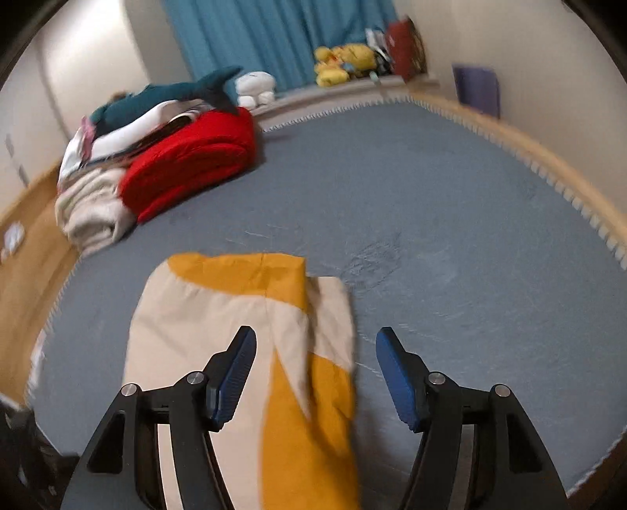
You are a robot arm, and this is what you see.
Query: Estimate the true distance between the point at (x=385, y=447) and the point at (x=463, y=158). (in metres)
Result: 0.651 metres
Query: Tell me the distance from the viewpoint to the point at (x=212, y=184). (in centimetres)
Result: 80.5 centimetres
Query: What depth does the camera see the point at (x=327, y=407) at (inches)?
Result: 8.0 inches
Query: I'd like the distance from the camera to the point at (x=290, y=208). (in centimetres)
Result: 53.3 centimetres
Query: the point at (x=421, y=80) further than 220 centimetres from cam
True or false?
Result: False
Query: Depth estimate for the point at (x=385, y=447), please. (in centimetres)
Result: 19.2 centimetres
